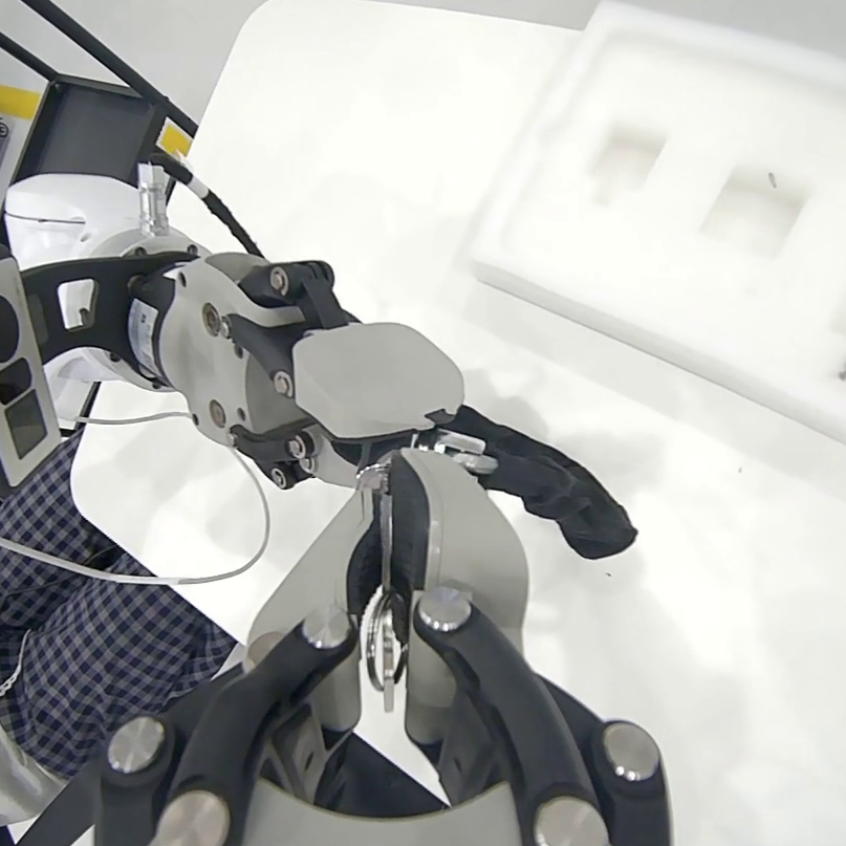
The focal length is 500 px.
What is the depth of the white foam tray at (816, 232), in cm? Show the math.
Real span ~ 21.6 cm
Opposite edges: (693, 370), (832, 57)
Apparent span = sqrt((832 - 693)**2 + (370 - 57)**2) = 342 px
Depth = focal length * real span / apparent span = 500 * 21.6 / 342 = 31.6 cm
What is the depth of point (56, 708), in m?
0.626
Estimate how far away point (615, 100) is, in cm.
33.6
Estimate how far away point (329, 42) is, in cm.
46.1
